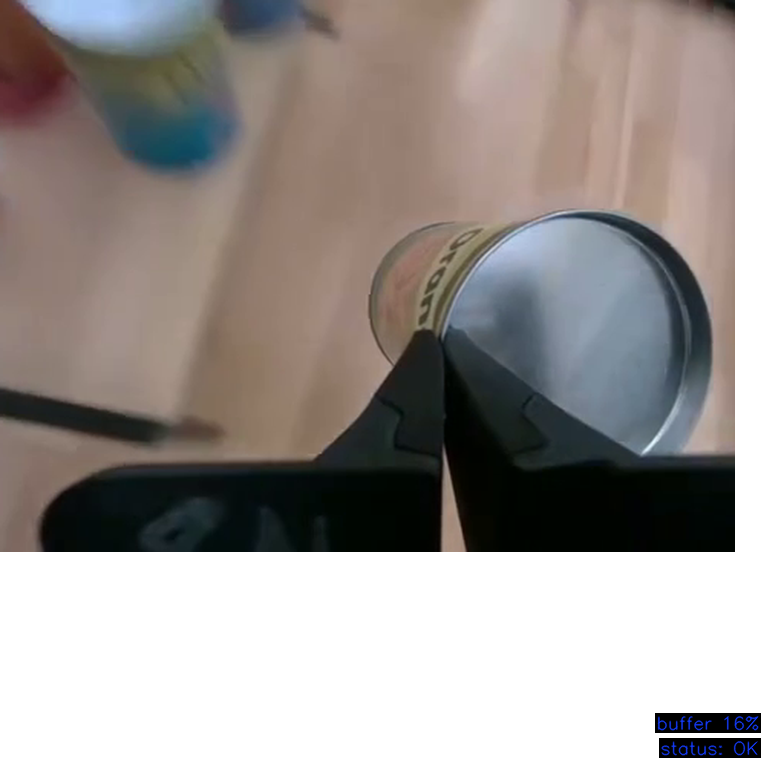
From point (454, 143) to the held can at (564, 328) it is 15 inches.
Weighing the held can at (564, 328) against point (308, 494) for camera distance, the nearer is point (308, 494).
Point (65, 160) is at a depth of 10 inches.
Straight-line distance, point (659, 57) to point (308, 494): 25 inches.
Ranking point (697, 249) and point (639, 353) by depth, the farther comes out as point (697, 249).
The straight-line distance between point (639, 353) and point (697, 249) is 17 inches.
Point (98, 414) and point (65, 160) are 5 inches apart.
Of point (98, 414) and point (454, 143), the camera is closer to point (98, 414).
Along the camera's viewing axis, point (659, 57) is 21 inches out.
